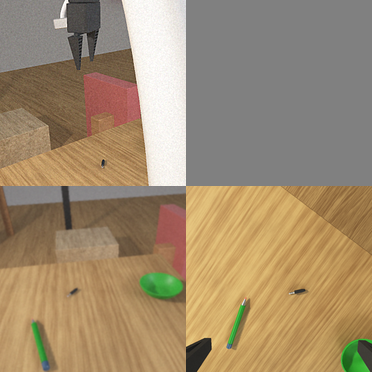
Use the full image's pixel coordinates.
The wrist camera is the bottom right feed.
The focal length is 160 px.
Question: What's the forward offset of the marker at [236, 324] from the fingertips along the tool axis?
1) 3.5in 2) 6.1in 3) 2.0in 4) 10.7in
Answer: 4

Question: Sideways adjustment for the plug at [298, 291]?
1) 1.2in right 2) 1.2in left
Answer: 1

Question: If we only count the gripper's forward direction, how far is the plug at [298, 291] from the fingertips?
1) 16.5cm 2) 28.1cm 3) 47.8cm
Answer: 2

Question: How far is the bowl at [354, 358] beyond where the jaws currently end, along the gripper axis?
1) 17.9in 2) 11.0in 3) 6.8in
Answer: 2

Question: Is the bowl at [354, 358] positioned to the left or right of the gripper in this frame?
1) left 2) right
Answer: 2

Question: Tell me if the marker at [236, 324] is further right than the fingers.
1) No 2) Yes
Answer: 1

